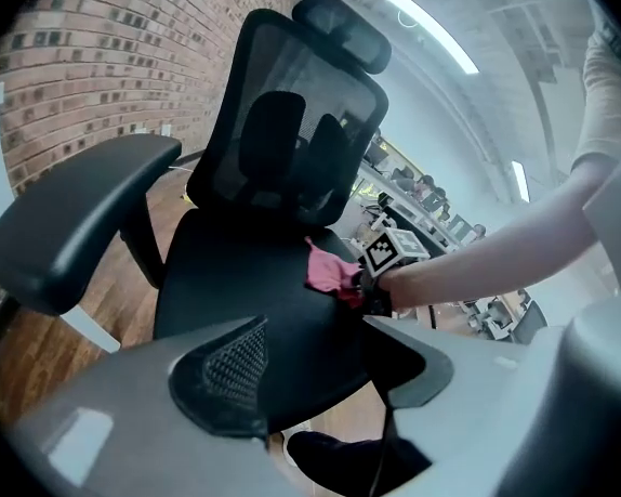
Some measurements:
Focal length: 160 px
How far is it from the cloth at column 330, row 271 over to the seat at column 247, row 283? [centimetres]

20.6

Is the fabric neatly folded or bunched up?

Bunched up

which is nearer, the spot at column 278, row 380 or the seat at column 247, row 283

spot at column 278, row 380

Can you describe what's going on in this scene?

In an office with a brick wall and a wooden floor, someone's arm reaches over a black mesh-backed chair, with a pinkish-red cloth at their hand. A cube with black-and-white markers is at their wrist. Desks and people can be seen in the background under bright ceiling lights.

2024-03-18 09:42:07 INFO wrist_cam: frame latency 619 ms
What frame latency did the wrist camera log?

The wrist camera logged a frame latency of 619 ms.

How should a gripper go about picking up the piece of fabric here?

Pinch a raised fold of the fabric gently and lift it straight up so it doesn't drag or snag.

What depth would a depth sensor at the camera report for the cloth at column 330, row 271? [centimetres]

40.7

